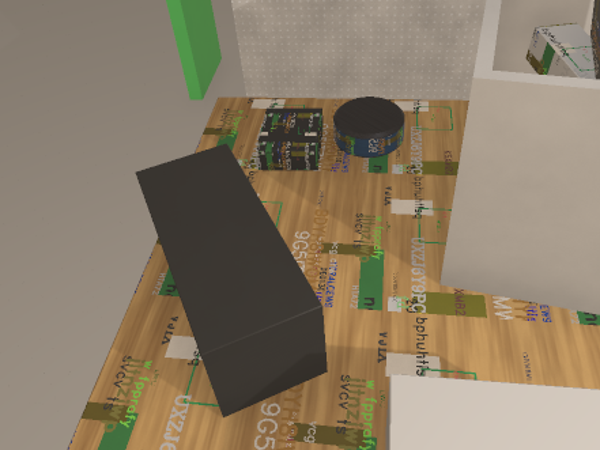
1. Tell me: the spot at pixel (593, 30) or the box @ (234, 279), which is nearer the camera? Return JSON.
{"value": "box @ (234, 279)"}
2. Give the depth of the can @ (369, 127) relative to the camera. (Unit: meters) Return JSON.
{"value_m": 0.648}
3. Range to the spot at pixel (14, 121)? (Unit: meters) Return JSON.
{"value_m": 2.263}
